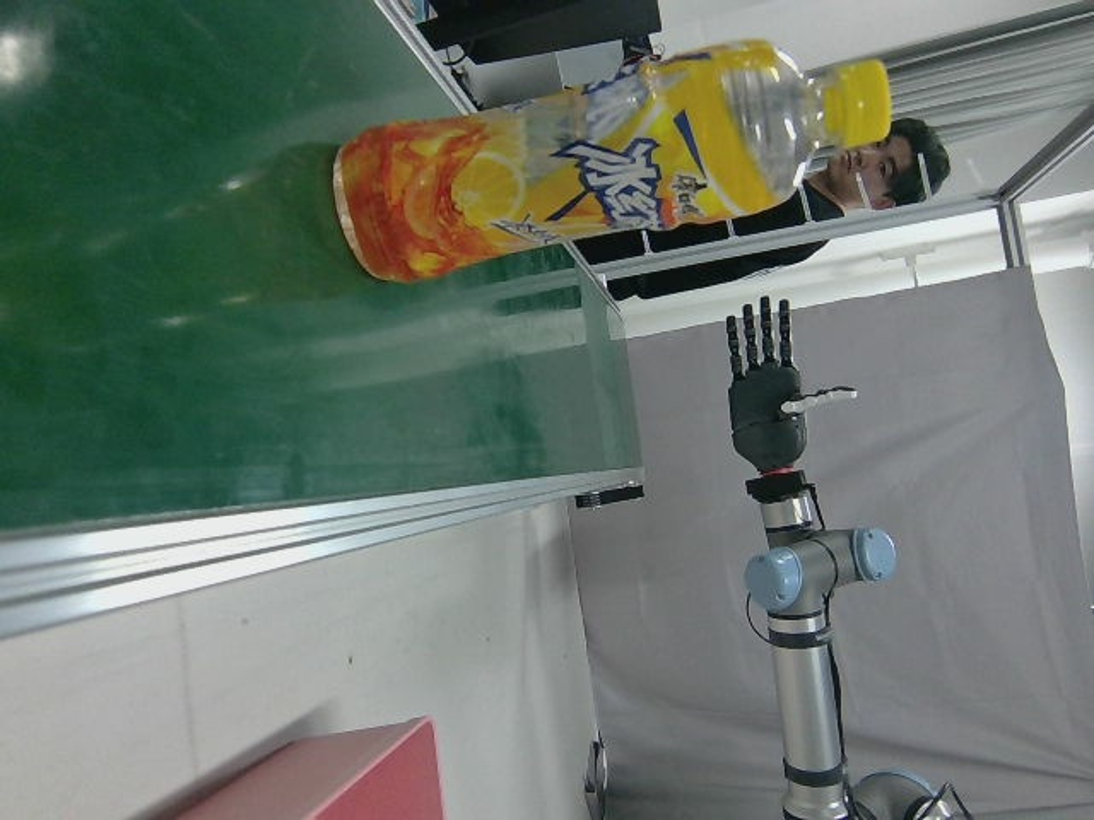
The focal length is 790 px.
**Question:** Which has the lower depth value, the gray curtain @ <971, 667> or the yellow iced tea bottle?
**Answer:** the yellow iced tea bottle

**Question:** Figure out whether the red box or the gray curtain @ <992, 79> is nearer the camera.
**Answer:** the red box

